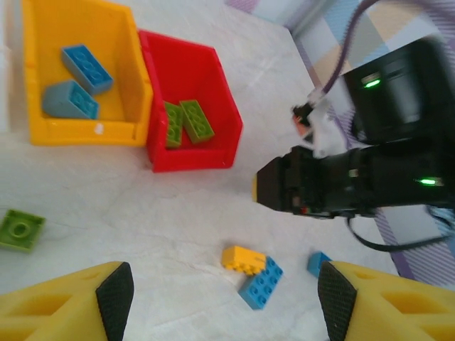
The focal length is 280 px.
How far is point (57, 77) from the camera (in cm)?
34.8
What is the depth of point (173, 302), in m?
0.310
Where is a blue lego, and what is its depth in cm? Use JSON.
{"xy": [259, 282], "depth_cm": 35.2}
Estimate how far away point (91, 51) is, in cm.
38.1
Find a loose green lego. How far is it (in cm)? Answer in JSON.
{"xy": [20, 230], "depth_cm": 24.9}
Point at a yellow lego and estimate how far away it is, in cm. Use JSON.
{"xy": [243, 259], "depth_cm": 34.5}
